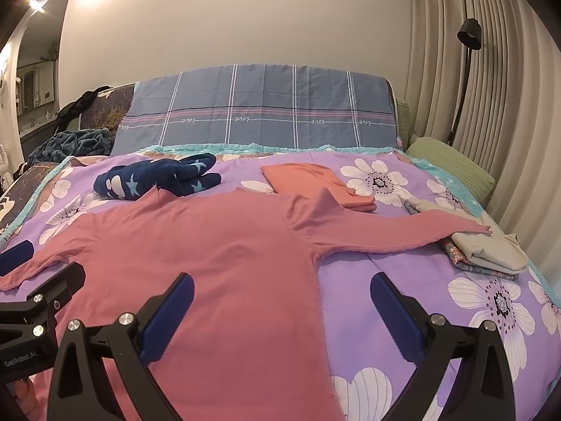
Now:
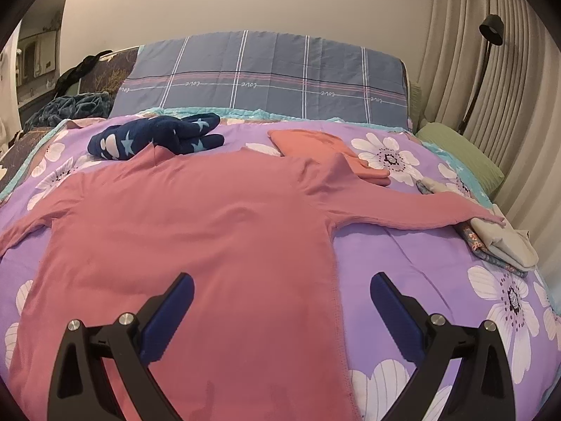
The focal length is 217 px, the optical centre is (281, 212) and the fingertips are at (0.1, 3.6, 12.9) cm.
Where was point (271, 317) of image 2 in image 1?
[266, 336]
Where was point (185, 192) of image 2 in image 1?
[189, 233]
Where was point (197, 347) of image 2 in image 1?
[203, 362]
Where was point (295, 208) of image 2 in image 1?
[285, 243]
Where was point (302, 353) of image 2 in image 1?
[292, 364]
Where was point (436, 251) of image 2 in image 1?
[417, 269]
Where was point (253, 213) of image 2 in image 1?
[249, 250]
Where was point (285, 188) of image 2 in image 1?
[276, 225]
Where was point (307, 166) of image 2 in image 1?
[295, 202]
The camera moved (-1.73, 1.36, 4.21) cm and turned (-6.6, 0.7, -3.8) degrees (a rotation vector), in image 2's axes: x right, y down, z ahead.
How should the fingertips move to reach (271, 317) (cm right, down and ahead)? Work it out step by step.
Same point in image 1: (266, 336)
Lens distortion: too large to triangulate
Estimated depth ≈ 16.6 cm
Right of the camera ≈ -0.9 cm
Down from the camera ≈ 8.8 cm
Offset = (right, down, depth) - fingertips = (-0.9, 8.8, 16.6) - (0.1, 3.6, 12.9) = (-1.0, 5.2, 3.7) cm
Between the fingers? no
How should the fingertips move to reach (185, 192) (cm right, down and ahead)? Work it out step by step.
Same point in image 1: (189, 233)
Lens distortion: too large to triangulate
Estimated depth ≈ 28.3 cm
Right of the camera ≈ -13.5 cm
Down from the camera ≈ -2.8 cm
Offset = (right, down, depth) - fingertips = (-13.5, -2.8, 28.3) - (0.1, 3.6, 12.9) = (-13.6, -6.4, 15.4) cm
Between the fingers? no
